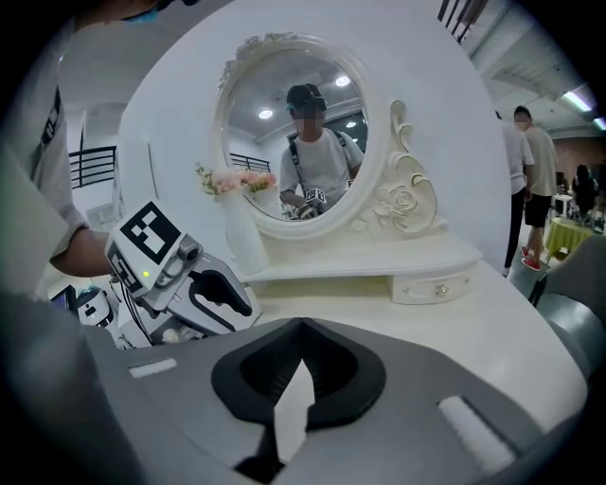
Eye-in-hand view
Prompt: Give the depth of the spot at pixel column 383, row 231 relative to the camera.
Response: 326 mm

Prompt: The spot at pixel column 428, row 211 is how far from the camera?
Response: 264 mm

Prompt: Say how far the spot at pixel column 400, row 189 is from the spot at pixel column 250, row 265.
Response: 426 mm

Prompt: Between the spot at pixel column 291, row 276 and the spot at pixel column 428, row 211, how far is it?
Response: 358 mm

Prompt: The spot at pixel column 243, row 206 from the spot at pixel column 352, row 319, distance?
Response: 388 mm

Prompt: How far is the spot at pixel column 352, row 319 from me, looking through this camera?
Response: 257 mm

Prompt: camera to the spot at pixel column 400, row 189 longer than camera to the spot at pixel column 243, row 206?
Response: no

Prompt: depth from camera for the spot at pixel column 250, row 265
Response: 390 mm

